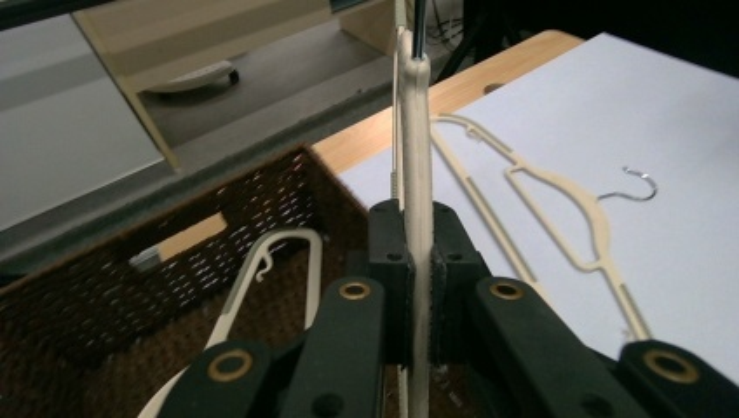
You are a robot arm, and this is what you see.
[INFO] measured depth of the spot at [553, 187]: 43.8 cm
[INFO] the basket at pixel [131, 277] camera depth: 30.8 cm
[INFO] the spot at [46, 255] z-depth: 121.9 cm
